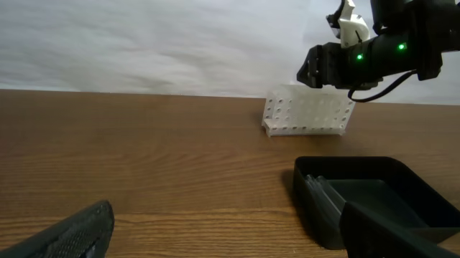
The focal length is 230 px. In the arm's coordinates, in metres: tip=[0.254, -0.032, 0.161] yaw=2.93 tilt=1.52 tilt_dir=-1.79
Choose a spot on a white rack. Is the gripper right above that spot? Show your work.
White rack: at (307, 112)
Going straight down, the gripper lands: below the image
Offset right in the image ~ 0.168 m
Offset up in the image ~ 0.366 m
Image right, in the arm's axes = (cos(yaw), sin(yaw)) = (cos(2.93), sin(2.93)) = (-0.978, 0.210)
Image up, in the arm's axes = (-sin(yaw), cos(yaw)) = (-0.210, -0.978)
Move = offset right * image right + offset up * image up = 0.168 * (-0.978, 0.210) + 0.366 * (-0.210, -0.978) = (-0.241, -0.323) m
Goal = tip + move = (0.254, -0.032) + (-0.241, -0.323) = (0.013, -0.355) m
Distance to move = sqrt((-0.241)**2 + (-0.323)**2) = 0.403 m
Lined up (within 0.02 m)? 0.403 >= 0.02, so no
